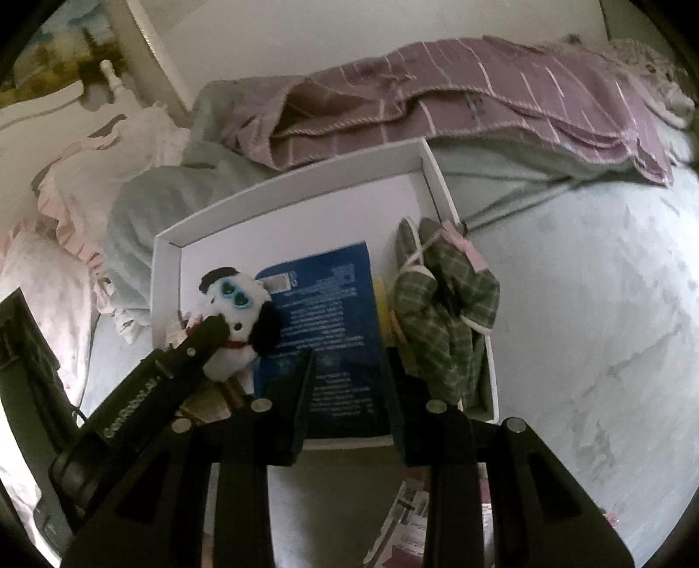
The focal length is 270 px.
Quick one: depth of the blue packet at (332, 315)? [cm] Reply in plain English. Along the camera's viewing axis, the blue packet at (332, 315) is 16.7 cm out.
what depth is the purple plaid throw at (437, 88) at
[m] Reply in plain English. The distance from the camera to the purple plaid throw at (437, 88) is 0.157 m.
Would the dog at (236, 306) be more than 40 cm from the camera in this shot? Nope.
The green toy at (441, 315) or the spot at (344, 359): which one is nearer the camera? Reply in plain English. Looking at the green toy at (441, 315) and the spot at (344, 359), what sits nearer the lens is the green toy at (441, 315).
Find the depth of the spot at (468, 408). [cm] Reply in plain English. The distance from the camera to the spot at (468, 408) is 13.6 cm.
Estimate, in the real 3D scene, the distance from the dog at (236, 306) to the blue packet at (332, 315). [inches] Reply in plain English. The blue packet at (332, 315) lies at a distance from the dog at (236, 306) of about 2.4 in.
